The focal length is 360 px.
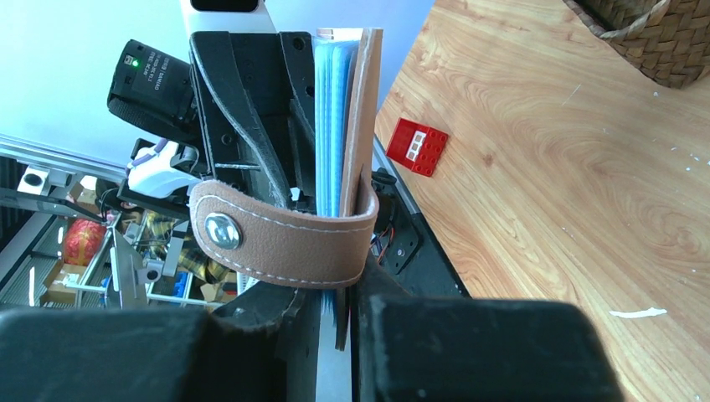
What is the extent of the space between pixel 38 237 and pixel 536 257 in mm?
5186

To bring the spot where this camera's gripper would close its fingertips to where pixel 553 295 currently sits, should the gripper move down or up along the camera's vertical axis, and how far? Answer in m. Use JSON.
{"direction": "down", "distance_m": 0.062}

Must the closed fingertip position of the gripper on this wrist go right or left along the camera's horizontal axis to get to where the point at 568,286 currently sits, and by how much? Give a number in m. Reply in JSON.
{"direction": "right", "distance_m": 0.182}

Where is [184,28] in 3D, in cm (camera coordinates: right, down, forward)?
(-29.1, -29.9, 62.2)

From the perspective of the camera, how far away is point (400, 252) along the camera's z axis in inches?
19.98

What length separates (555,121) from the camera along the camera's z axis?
33.8 cm

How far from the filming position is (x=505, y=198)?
37.1cm

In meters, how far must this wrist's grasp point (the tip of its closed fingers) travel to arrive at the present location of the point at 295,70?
0.125

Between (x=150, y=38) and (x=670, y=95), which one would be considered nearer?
(x=670, y=95)

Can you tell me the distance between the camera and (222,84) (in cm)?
20.1

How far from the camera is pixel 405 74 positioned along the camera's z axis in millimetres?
652

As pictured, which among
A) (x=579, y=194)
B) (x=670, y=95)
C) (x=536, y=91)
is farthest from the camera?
(x=536, y=91)

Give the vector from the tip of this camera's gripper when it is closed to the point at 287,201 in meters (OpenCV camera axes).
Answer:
(-0.025, -0.017, 0.023)

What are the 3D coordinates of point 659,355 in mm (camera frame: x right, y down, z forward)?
(195, 99, 225)

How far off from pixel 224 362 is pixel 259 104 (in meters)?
0.201

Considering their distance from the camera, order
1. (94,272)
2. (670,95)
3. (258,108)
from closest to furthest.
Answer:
(258,108) < (670,95) < (94,272)

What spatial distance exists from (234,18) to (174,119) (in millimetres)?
100

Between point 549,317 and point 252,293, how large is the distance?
0.073 m

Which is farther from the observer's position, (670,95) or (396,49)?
(396,49)

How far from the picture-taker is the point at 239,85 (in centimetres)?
20.2

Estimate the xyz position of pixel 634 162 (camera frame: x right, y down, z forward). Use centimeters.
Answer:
(21.2, -2.8, 26.7)

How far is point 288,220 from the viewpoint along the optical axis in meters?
0.083

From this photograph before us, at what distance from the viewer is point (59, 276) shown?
3825 millimetres

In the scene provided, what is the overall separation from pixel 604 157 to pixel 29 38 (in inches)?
32.78

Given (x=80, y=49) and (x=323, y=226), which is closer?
(x=323, y=226)

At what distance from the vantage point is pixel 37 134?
0.682 metres

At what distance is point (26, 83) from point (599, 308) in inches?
34.98
